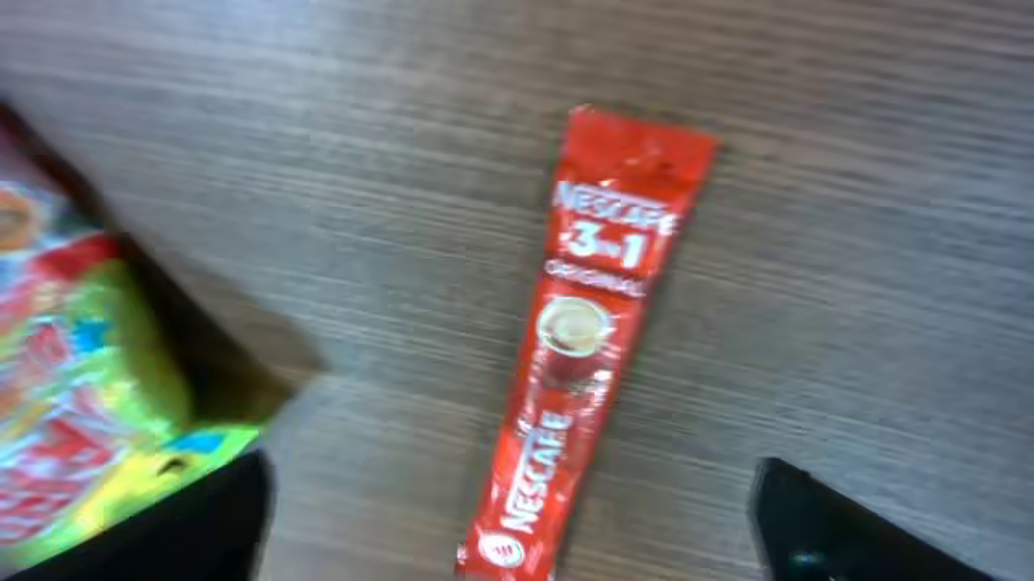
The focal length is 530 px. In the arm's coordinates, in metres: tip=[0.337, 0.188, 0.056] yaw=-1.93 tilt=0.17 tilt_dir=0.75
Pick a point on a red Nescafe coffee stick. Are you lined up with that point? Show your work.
Red Nescafe coffee stick: pixel (585, 323)
Where the gripper would land: (541, 353)
Gap right in the image ≈ 0.011 m
Gap up in the image ≈ 0.010 m
Image right, in the arm's axes = (cos(yaw), sin(yaw)) = (cos(-1.93), sin(-1.93)) = (-0.352, -0.936)
Image up, in the arm's axes = (-sin(yaw), cos(yaw)) = (0.936, -0.352)
Move = gap right * image right + gap up * image up = 0.011 * (-0.352, -0.936) + 0.010 * (0.936, -0.352) = (0.005, -0.014) m
Target = tip + move = (0.337, 0.188) + (0.005, -0.014) = (0.342, 0.174) m
Distance to move = sqrt(0.005^2 + (-0.014)^2) = 0.015 m
Lined up (within 0.02 m)? 0.015 < 0.02, so yes
